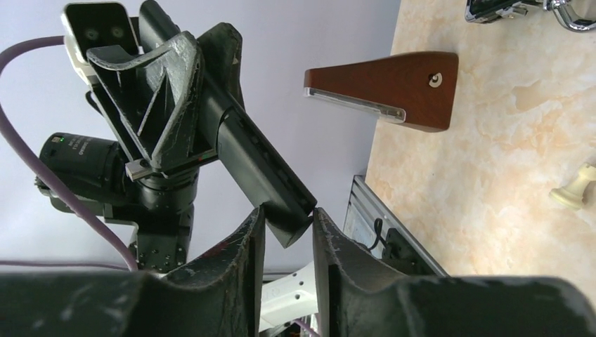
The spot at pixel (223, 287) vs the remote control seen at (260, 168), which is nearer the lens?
the spot at pixel (223, 287)
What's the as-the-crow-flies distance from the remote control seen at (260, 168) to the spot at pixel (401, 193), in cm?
~45 centimetres
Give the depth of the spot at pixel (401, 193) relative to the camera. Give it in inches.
~21 inches
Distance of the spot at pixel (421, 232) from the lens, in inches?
~19 inches
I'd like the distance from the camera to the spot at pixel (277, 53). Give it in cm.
~60 centimetres
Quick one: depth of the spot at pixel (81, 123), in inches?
~23 inches
